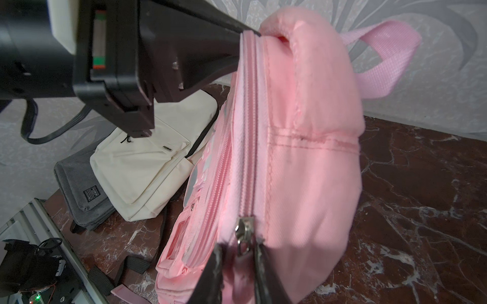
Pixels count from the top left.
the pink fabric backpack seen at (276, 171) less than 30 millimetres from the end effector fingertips nope
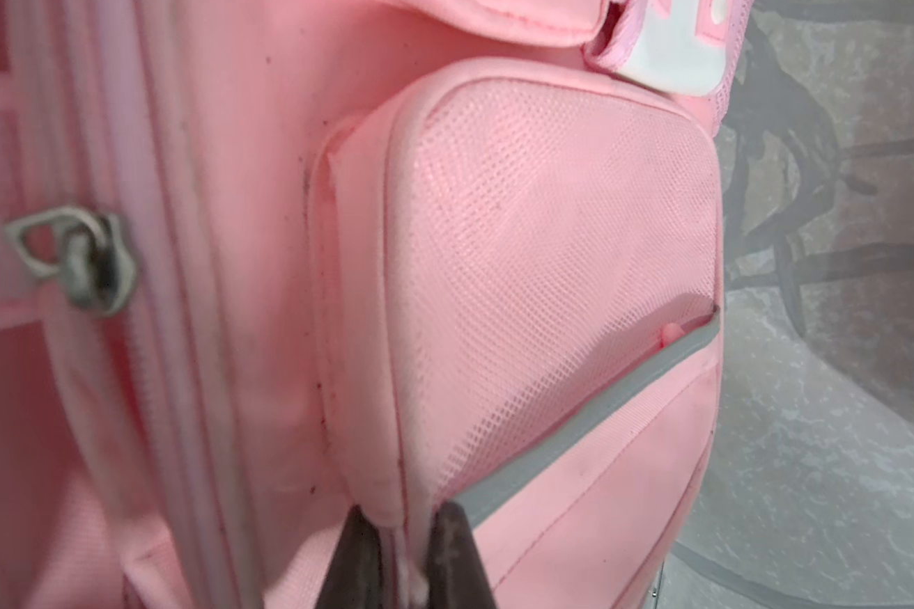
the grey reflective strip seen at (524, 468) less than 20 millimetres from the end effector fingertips nope
